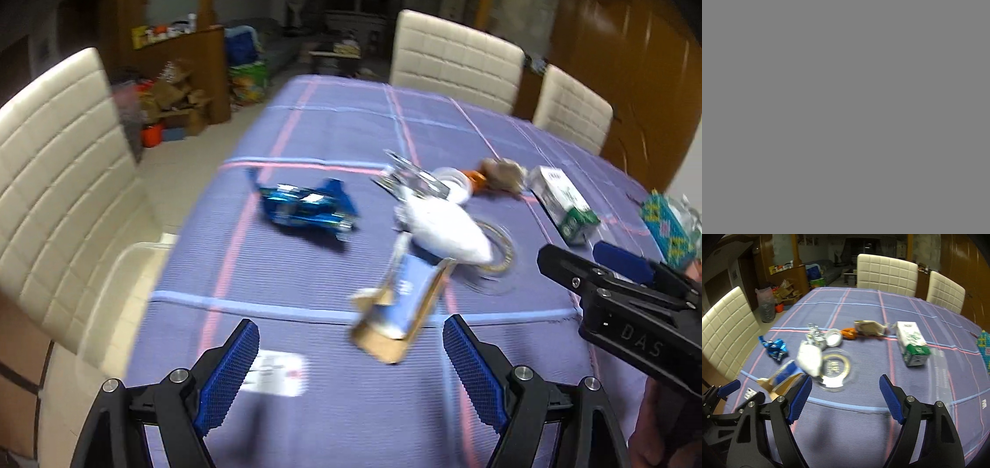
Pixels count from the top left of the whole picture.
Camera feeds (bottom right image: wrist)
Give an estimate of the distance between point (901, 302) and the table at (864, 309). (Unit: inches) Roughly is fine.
8
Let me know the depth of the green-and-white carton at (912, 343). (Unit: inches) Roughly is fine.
7
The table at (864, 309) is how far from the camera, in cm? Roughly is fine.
35
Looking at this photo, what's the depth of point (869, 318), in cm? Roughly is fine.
31
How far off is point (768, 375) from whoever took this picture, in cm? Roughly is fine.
19
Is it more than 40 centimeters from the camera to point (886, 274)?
yes
